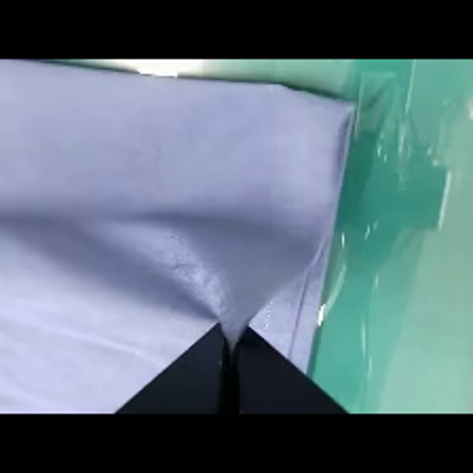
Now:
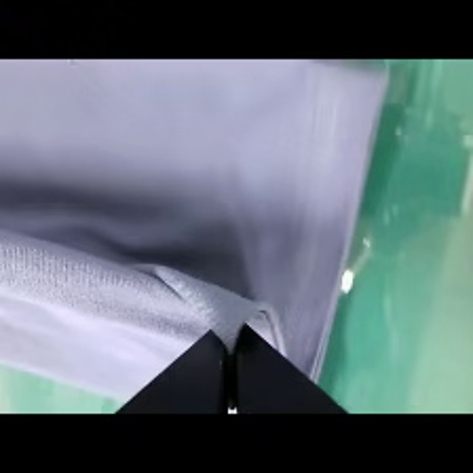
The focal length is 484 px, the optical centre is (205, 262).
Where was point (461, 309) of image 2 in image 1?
out of view
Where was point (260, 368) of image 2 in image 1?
on the gripper
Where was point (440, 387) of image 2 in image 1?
out of view
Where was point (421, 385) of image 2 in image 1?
out of view
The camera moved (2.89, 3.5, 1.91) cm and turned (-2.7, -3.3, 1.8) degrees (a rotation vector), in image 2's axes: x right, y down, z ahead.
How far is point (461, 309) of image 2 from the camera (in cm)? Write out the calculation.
Same point in image 1: out of view, so can't triangulate
Estimated depth: about 21.8 cm
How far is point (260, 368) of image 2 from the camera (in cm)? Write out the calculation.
Same point in image 1: it moves with the camera, so can't triangulate
Estimated depth: about 12.5 cm
